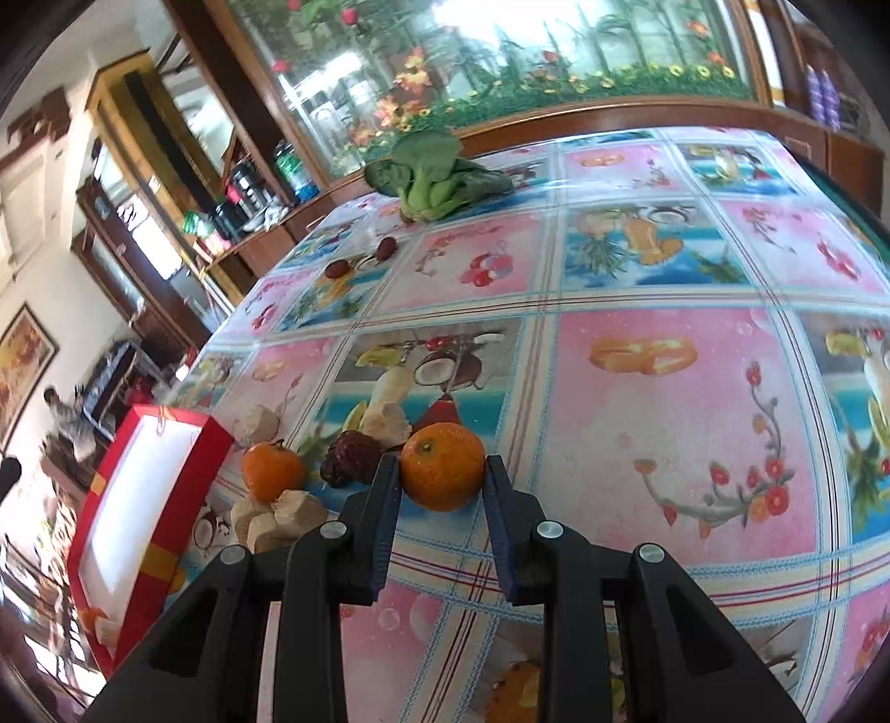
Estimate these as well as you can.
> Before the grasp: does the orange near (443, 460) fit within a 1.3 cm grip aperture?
No.
